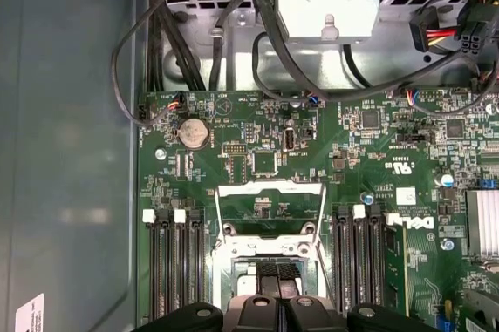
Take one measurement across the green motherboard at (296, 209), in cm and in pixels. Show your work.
True size ≈ 22.7 cm
Opposite edges: (138, 207), (469, 213)
Size in pixels = √((469 − 138)² + (213 − 207)²) = 331 px
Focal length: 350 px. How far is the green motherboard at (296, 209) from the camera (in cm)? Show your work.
Distance from the camera = focal length × true size / size in pixels = 350 × 22.7 / 331 = 24.0 cm
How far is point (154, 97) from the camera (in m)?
0.25
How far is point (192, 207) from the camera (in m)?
0.24
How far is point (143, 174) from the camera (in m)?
0.24
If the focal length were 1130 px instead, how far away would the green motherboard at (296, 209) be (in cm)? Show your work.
Distance from the camera = focal length × true size / size in pixels = 1130 × 22.7 / 331 = 77.5 cm
